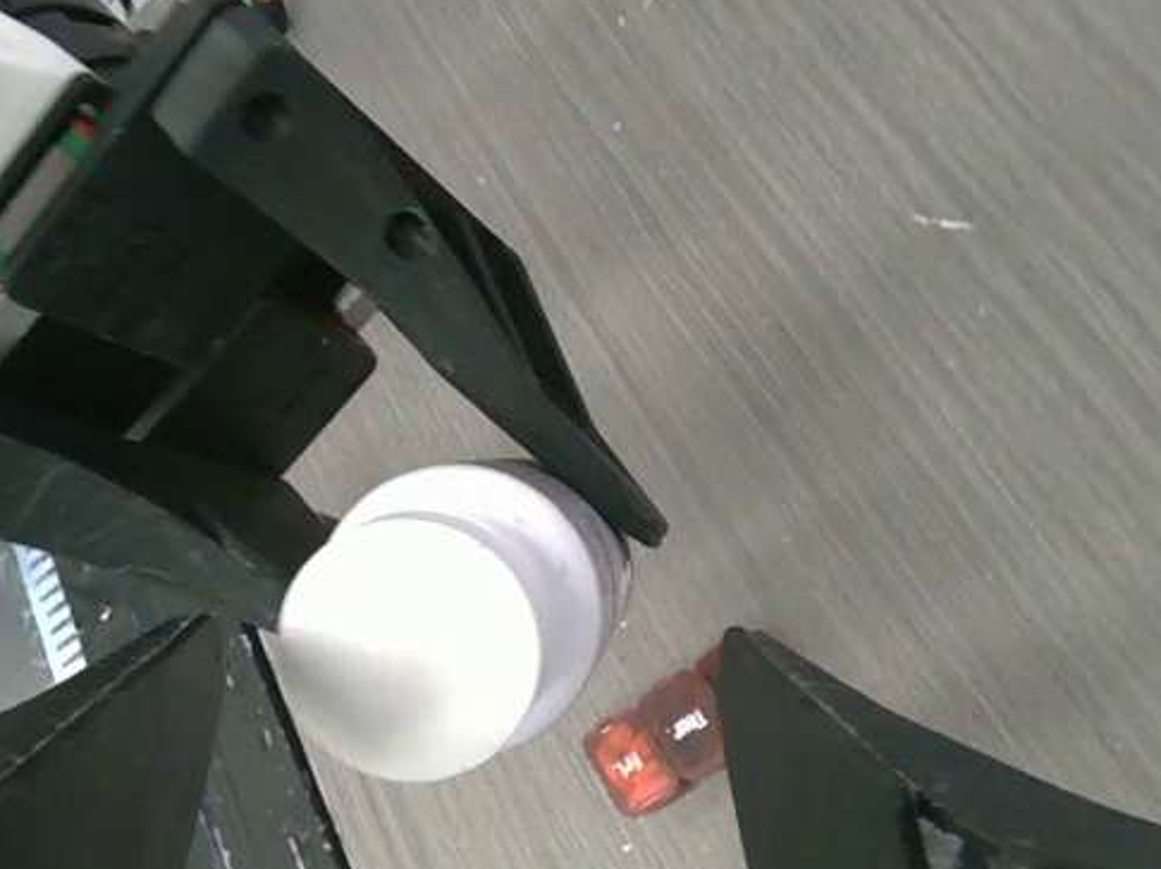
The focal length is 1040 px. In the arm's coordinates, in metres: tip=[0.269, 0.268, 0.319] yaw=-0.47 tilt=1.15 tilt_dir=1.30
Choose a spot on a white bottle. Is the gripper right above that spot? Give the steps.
White bottle: at (457, 600)
Going straight down, the gripper lands at: (460, 642)
Error right in the picture ≈ 0.002 m
Error up in the picture ≈ 0.005 m
Picture right, in the arm's axes = (cos(yaw), sin(yaw)) = (cos(-0.47), sin(-0.47)) = (0.892, -0.453)
Picture up, in the arm's axes = (-sin(yaw), cos(yaw)) = (0.453, 0.892)
Move = error right × picture right + error up × picture up = 0.002 × (0.892, -0.453) + 0.005 × (0.453, 0.892) = (0.004, 0.004) m
New position = tip + move = (0.269, 0.268) + (0.004, 0.004) = (0.273, 0.272) m
Distance to move = √(0.004² + 0.004²) = 0.006 m
Lined up (within 0.02 m)? 0.006 < 0.02, so yes
